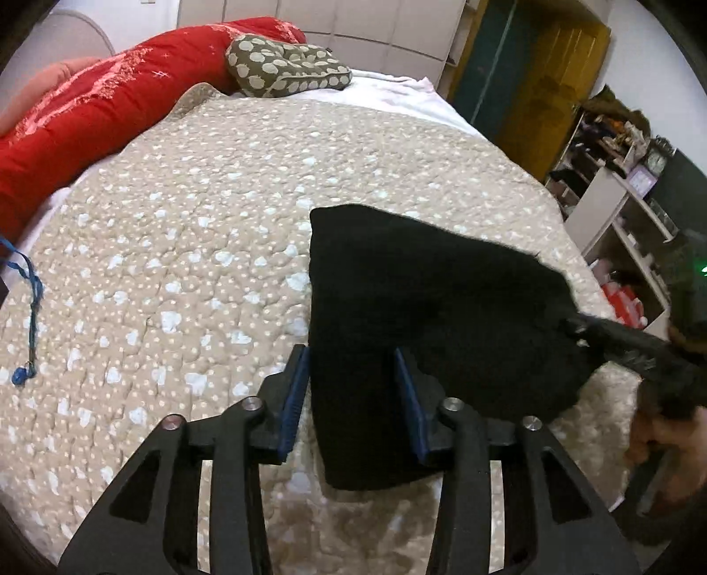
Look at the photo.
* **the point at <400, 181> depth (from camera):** 0.323 m
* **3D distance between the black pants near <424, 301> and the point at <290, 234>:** 0.123 m
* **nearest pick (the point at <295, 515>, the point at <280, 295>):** The point at <295, 515>
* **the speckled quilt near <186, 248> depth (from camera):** 0.190 m
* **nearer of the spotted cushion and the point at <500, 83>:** The spotted cushion
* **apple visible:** No
